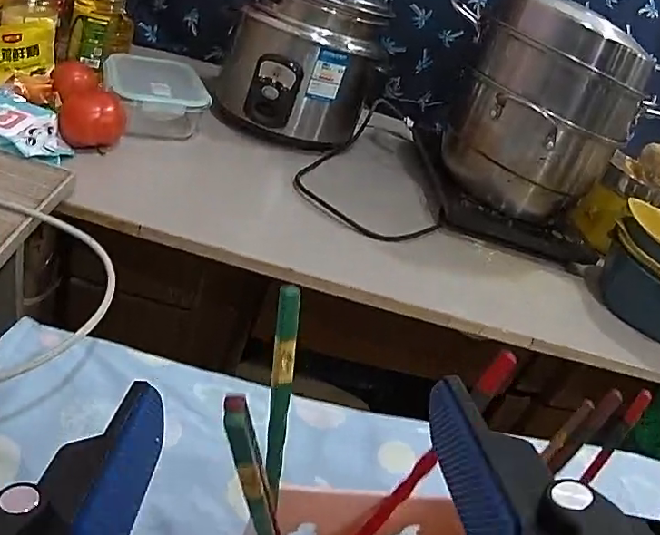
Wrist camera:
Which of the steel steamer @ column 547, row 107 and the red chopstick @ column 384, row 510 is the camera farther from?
Comparing the red chopstick @ column 384, row 510 and the steel steamer @ column 547, row 107, the more distant object is the steel steamer.
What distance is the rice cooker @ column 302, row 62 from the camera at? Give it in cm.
Along the camera's viewing axis, the rice cooker @ column 302, row 62 is 76.6 centimeters out.
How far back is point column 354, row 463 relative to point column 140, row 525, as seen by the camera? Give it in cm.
The depth gap between point column 140, row 525 and the farther point column 354, row 463 is 10.7 centimeters.
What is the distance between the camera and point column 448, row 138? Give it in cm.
Point column 448, row 138 sits 84.8 centimeters from the camera.
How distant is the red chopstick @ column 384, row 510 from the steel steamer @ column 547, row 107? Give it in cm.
The straight-line distance between the steel steamer @ column 547, row 107 and the red chopstick @ column 384, row 510 is 63.6 centimeters.
